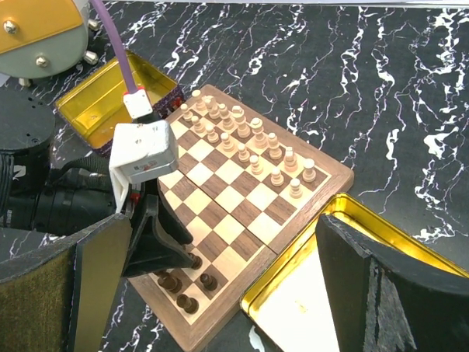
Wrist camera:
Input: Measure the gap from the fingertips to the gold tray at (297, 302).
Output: 26.2 cm
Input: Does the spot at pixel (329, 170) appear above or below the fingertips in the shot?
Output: above
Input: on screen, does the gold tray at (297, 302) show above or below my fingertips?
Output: below
